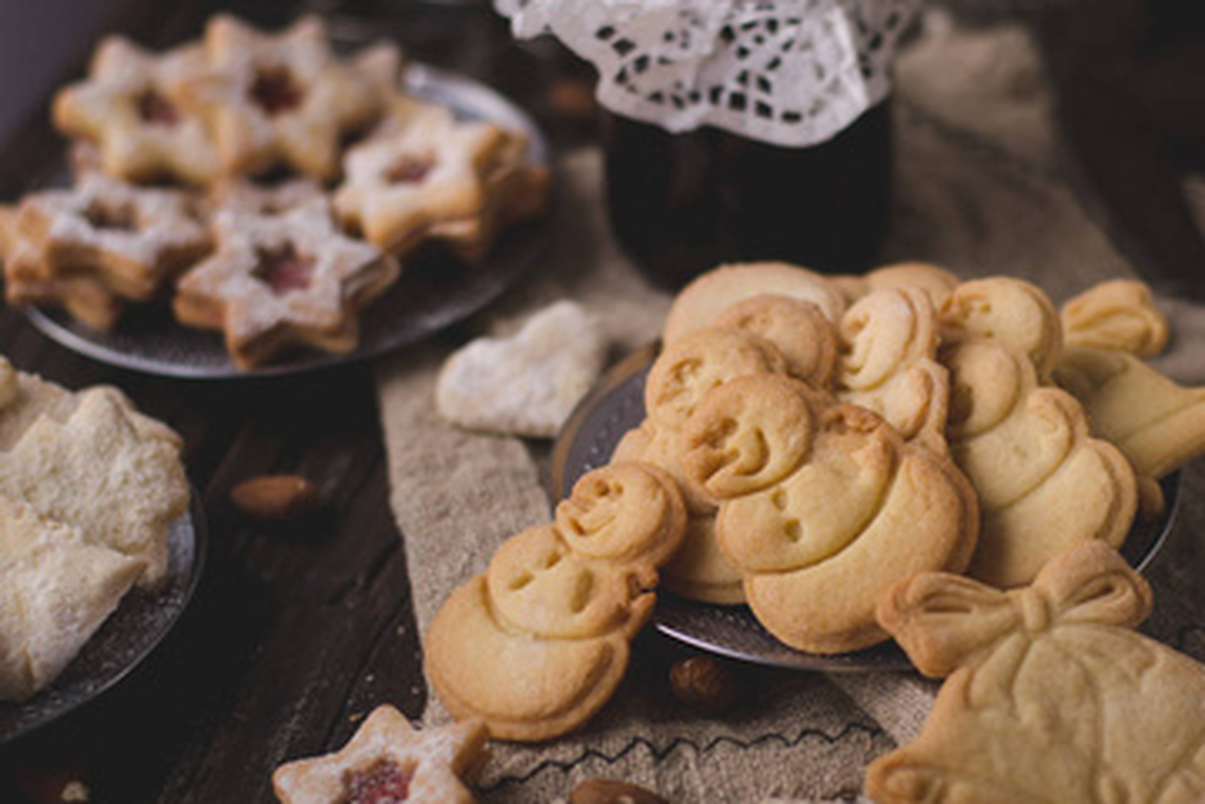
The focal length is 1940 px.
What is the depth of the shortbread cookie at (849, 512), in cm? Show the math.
Opposite edges: (688, 417), (888, 639)
Actual size ≈ 6.2 cm
Size in pixels = sqrt((888 - 688)^2 + (639 - 417)^2) = 299 px
Distance from the camera = focal length * actual size / size in pixels = 1940 * 6.2 / 299 = 40.2 cm
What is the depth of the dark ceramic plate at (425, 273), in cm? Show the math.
Opposite edges: (101, 362), (515, 102)
Actual size ≈ 13.1 cm
Size in pixels = sqrt((515 - 101)^2 + (362 - 102)^2) = 489 px
Distance from the camera = focal length * actual size / size in pixels = 1940 * 13.1 / 489 = 52.0 cm
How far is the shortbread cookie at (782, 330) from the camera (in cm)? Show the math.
Opposite edges: (725, 309), (833, 378)
Actual size ≈ 2.9 cm
Size in pixels = sqrt((833 - 725)^2 + (378 - 309)^2) = 128 px
Distance from the camera = focal length * actual size / size in pixels = 1940 * 2.9 / 128 = 44.0 cm
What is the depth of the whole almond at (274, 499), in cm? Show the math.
Opposite edges: (230, 500), (318, 492)
Actual size ≈ 2.2 cm
Size in pixels = sqrt((318 - 230)^2 + (500 - 492)^2) = 88 px
Distance from the camera = focal length * actual size / size in pixels = 1940 * 2.2 / 88 = 48.5 cm
